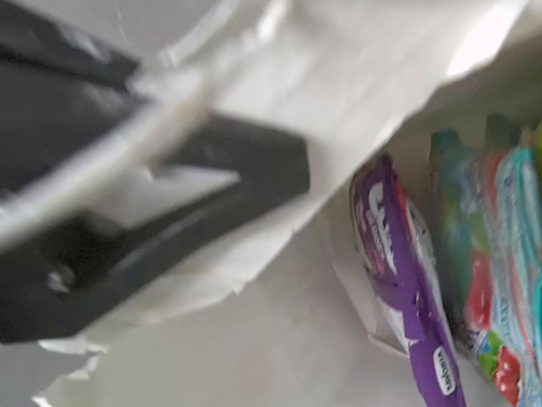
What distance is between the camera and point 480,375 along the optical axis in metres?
0.24

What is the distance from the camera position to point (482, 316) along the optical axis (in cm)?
20.4

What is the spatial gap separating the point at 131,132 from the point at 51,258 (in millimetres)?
39

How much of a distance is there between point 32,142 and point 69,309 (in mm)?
45

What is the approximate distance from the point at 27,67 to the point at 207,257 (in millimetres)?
55

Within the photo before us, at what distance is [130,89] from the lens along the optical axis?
0.11 metres

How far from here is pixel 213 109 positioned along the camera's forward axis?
0.11 metres

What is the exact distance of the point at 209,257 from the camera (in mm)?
137

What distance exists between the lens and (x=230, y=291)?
0.15 meters

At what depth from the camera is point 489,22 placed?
0.261 ft

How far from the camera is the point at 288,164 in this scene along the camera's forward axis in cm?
11.4

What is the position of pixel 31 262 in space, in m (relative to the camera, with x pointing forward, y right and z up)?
(0.120, -0.052, -0.014)

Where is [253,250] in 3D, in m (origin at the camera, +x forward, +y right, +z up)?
(0.136, -0.004, -0.013)

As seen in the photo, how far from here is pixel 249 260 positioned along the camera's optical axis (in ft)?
0.46

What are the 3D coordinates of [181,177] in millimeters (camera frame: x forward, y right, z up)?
(125, -20, 5)
